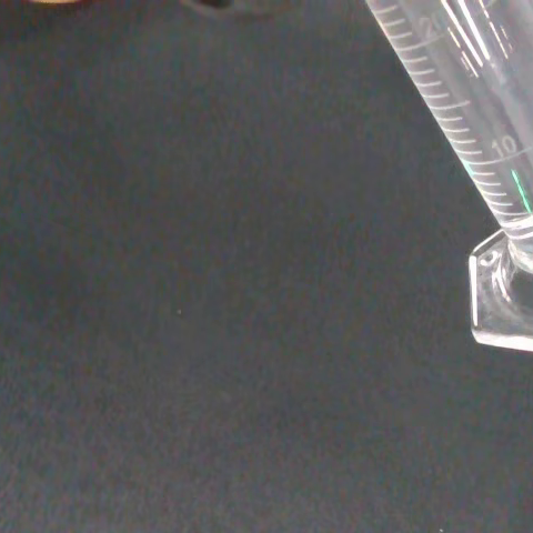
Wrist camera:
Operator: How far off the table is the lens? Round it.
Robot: The lens's height over the table is 25 cm.
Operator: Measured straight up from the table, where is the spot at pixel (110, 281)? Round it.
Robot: Measured up from the table, the spot at pixel (110, 281) is at 0 cm.
